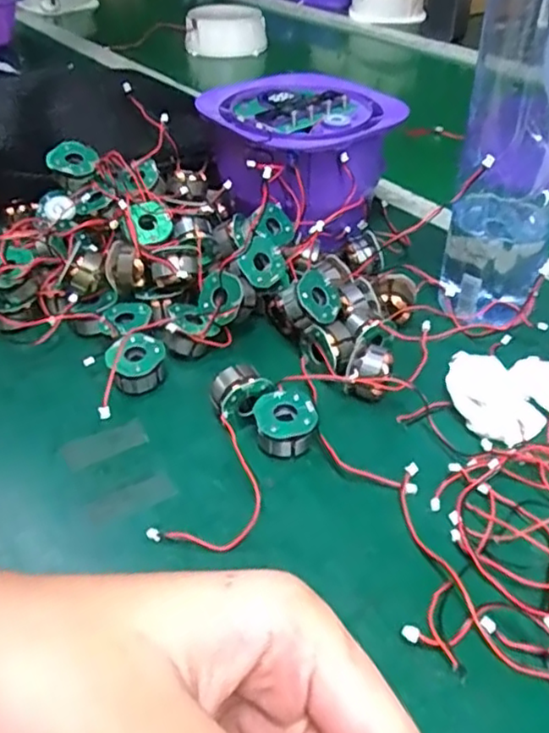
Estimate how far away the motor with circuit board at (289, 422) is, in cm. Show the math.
Edge pixels: (286, 386), (286, 459)
Physical span ≈ 3.7 cm
Span in the image = 459 - 386 = 73 px
Focal length ≈ 620 px
Depth = focal length · physical span / span in the image = 620 · 3.7 / 73 = 31.4 cm
